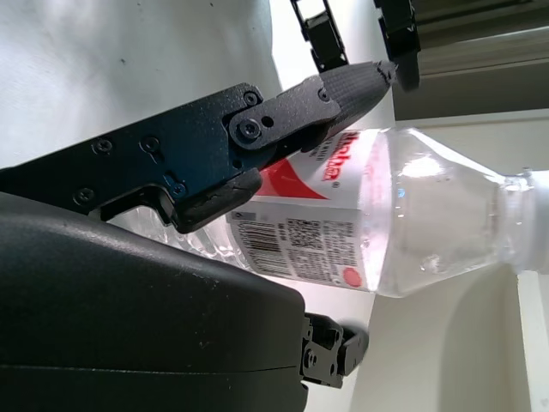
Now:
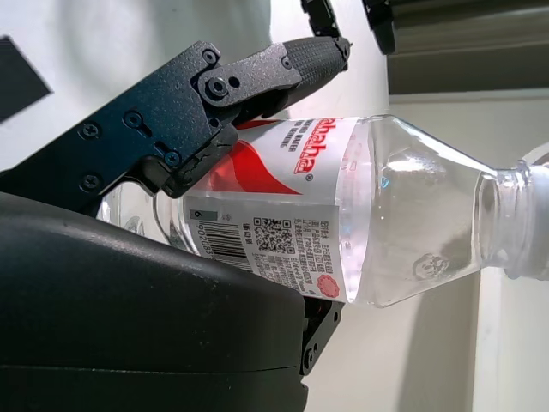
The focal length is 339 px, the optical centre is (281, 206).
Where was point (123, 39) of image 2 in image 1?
[28, 106]
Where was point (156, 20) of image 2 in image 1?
[98, 69]
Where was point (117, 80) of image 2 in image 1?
hidden
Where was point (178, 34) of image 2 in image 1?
[139, 89]
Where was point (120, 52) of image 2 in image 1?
[23, 131]
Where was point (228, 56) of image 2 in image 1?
hidden
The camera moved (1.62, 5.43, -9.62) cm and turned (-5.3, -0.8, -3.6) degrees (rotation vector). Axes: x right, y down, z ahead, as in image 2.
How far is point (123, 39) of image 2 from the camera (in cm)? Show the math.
In image 1: (28, 106)
Lens distortion: small
Corrected for the turn = (28, 106) rotated by (5.3, 0.8, 3.6) degrees = (35, 56)
Parallax in x = 35 - 123 = -88 px
Pixels from centre = 35 - 281 = -246 px
Depth = (focal length * move right - pixels from centre * move ahead) / parallax = (339 * 1.62 - (-246) * (-9.62)) / (-88) = (549.18 - 2366.52) / (-88) = -1817.34 / (-88) = 20.7 cm
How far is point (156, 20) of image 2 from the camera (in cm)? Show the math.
In image 1: (98, 69)
Lens distortion: small
Corrected for the turn = (98, 69) rotated by (5.3, 0.8, 3.6) degrees = (106, 20)
Parallax in x = 106 - 156 = -50 px
Pixels from centre = 106 - 281 = -175 px
Depth = (focal length * move right - pixels from centre * move ahead) / parallax = (339 * 1.62 - (-175) * (-9.62)) / (-50) = (549.18 - 1683.5) / (-50) = -1134.32 / (-50) = 22.7 cm
